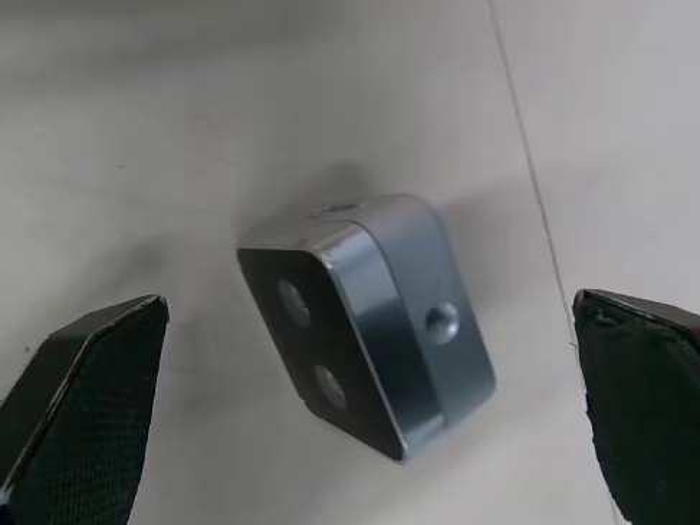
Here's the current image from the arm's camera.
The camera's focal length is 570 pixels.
- Looking at this photo, is the spot at [210, 156] or the spot at [393, 9] farther from where the picture was taken?
= spot at [393, 9]
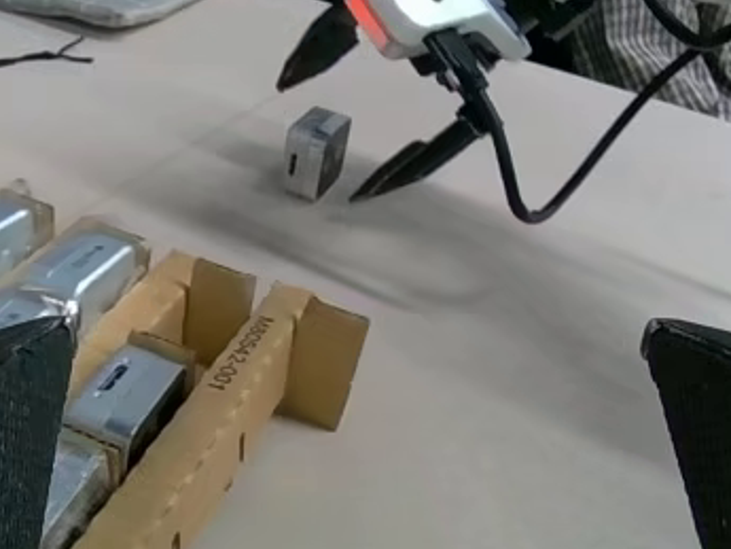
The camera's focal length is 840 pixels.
- Looking at this photo, is the spot at [75, 518] or the spot at [429, 473] farther from where the picture was taken?
= spot at [429, 473]
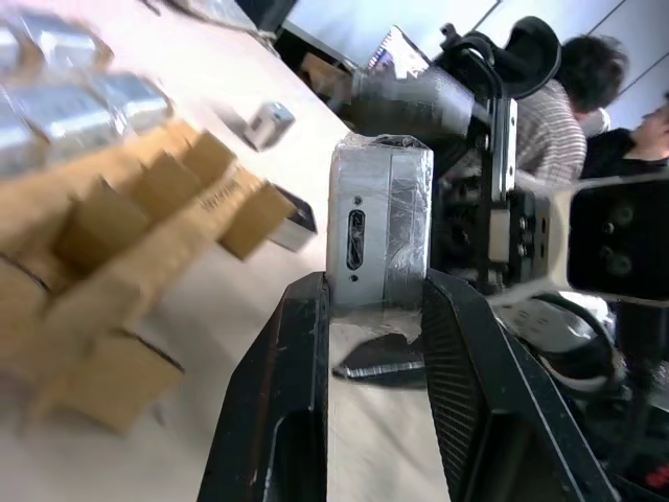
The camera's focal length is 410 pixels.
- Looking at this photo, is the spot at [77, 303] or the spot at [448, 486] farther from where the picture was taken?
= spot at [77, 303]
